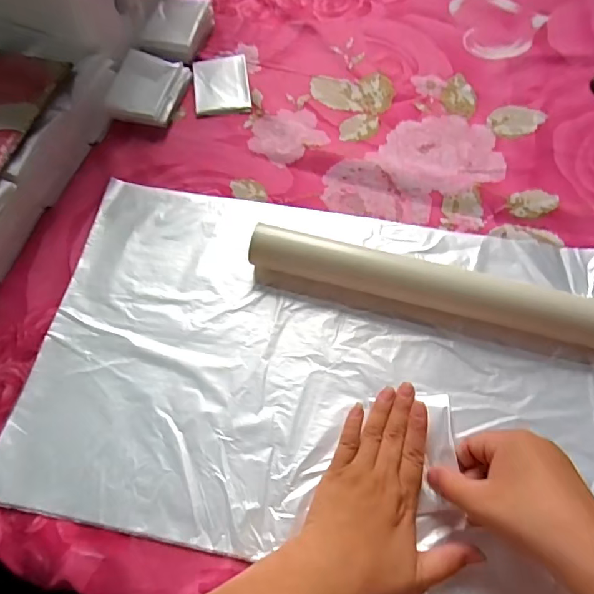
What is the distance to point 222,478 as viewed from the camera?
347 mm

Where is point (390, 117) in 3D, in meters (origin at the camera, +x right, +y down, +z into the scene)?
(0.104, -0.201, 0.507)

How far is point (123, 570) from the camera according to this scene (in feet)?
1.07

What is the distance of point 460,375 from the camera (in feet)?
1.24

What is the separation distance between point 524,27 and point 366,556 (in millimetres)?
612

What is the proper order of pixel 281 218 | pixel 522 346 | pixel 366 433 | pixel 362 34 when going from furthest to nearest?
pixel 362 34 → pixel 281 218 → pixel 522 346 → pixel 366 433

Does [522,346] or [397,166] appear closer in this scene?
[522,346]

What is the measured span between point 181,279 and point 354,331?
0.17 metres

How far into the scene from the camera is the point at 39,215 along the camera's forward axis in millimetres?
454

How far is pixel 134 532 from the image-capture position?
33.3 centimetres

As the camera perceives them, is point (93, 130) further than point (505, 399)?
Yes

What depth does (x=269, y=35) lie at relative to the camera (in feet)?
1.87

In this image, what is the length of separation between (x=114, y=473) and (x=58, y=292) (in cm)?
17.3

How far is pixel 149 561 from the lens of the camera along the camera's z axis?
1.077ft

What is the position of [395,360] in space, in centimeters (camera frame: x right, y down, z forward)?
(8.4, 5.4, 38.5)

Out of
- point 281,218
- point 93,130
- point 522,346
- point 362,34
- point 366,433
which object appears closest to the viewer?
point 366,433

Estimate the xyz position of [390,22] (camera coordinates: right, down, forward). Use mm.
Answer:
(119, -349, 575)

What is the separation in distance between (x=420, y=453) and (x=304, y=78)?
431 millimetres

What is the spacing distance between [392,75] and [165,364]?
417 mm

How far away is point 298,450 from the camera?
35.4 centimetres

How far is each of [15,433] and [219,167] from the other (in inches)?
12.23

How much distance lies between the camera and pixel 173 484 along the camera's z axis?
0.35 metres

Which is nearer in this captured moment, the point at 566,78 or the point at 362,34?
the point at 566,78
